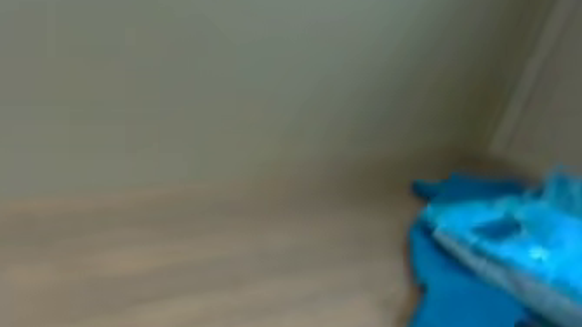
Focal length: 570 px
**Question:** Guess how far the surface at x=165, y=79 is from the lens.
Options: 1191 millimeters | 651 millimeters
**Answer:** 651 millimeters

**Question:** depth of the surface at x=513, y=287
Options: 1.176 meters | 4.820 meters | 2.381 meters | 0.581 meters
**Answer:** 0.581 meters

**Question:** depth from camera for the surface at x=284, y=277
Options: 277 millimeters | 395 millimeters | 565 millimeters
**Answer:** 565 millimeters

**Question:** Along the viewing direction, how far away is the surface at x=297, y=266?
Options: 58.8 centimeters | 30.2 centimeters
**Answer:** 58.8 centimeters

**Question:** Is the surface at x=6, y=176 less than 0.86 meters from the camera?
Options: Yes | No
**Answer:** Yes

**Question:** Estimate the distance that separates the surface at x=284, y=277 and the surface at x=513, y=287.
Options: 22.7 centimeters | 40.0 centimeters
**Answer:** 22.7 centimeters

